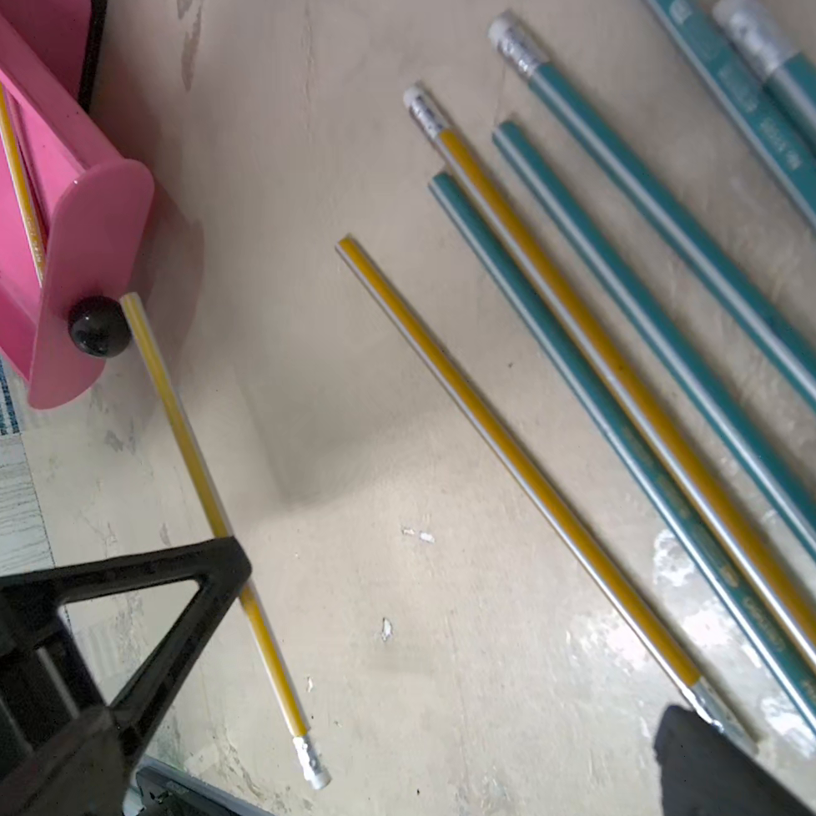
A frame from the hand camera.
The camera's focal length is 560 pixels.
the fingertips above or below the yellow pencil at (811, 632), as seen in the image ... below
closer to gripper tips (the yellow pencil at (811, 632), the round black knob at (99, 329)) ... yellow pencil
